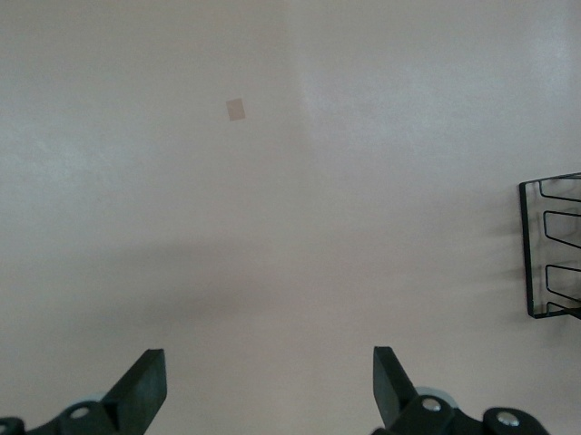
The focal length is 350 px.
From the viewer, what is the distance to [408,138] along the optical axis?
536mm

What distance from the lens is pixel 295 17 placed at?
1.673 ft

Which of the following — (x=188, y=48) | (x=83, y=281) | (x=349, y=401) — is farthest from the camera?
(x=349, y=401)

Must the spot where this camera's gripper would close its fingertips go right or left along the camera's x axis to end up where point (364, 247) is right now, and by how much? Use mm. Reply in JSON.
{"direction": "right", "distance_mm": 123}

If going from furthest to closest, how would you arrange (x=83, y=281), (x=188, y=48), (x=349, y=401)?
(x=349, y=401) → (x=83, y=281) → (x=188, y=48)

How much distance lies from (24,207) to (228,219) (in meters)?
0.31

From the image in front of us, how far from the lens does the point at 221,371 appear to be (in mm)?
579

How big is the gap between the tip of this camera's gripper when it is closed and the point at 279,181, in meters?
0.40

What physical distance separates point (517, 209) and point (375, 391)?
530 millimetres

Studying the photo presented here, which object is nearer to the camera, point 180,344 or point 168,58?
point 168,58

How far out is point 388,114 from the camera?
531 millimetres

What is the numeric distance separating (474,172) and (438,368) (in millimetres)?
328

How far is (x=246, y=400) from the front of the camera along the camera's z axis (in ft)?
1.92

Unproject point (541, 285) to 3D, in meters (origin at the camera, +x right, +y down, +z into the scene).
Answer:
(0.407, 0.106, 0.571)

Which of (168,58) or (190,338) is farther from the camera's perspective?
(190,338)

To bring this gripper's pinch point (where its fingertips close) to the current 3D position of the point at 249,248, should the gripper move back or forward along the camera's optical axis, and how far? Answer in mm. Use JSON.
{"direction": "forward", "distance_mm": 389}

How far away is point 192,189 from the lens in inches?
21.23

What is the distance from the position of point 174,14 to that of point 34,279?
1.515 feet

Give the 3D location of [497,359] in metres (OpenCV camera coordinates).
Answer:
(0.343, 0.232, 0.587)

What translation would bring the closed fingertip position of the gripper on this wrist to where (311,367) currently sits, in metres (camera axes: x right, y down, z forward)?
(0.041, 0.180, 0.417)

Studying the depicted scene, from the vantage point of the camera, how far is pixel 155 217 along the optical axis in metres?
0.54

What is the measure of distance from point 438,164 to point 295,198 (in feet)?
0.74

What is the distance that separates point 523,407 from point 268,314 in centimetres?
46.8

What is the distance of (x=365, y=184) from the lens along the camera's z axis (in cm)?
54.4

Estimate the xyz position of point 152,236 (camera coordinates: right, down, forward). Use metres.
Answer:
(-0.220, 0.024, 0.547)

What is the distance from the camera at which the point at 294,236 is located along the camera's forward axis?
55.2 centimetres
